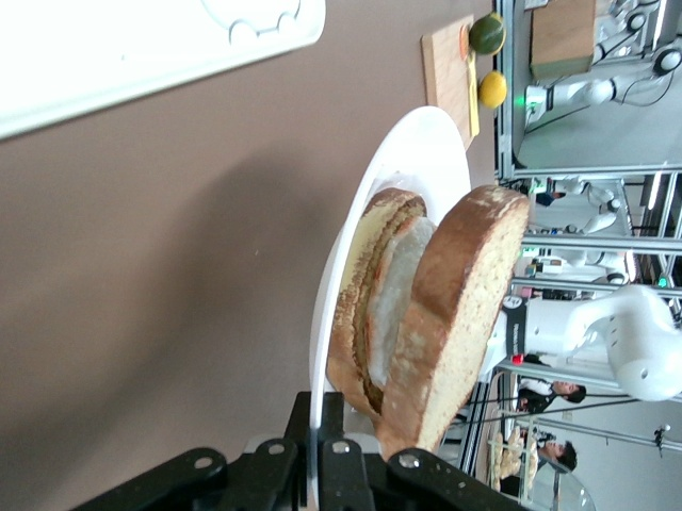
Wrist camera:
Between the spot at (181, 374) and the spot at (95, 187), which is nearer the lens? the spot at (95, 187)
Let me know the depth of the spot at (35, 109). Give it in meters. 0.16 m
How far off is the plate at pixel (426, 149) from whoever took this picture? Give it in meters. 0.21 m
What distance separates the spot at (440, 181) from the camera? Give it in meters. 0.23 m
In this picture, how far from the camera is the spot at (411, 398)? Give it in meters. 0.16 m
